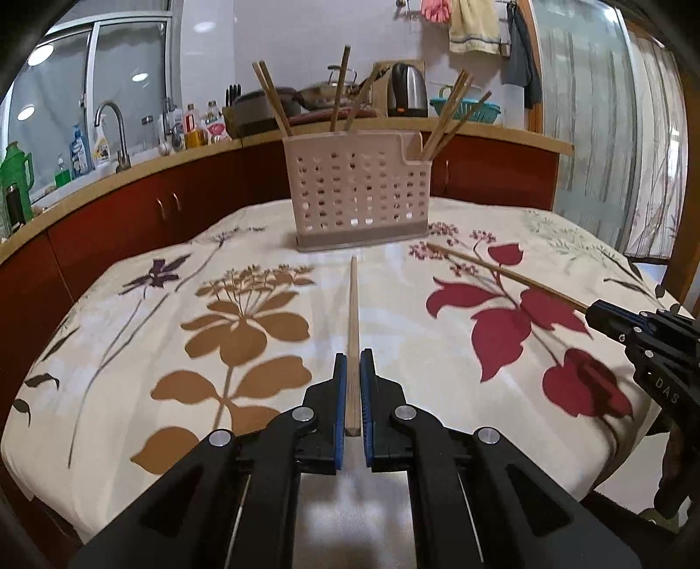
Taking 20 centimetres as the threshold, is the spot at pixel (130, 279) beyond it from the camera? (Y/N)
Y
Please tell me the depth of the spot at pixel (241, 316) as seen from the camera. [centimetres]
About 23.5 centimetres.
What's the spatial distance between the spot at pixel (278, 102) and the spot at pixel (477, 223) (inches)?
About 14.0 inches apart.
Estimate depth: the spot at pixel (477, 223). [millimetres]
It's 409 millimetres away.
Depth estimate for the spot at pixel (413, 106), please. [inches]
It's 28.5 inches away.
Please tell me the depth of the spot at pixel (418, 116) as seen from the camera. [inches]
Looks like 29.4 inches.
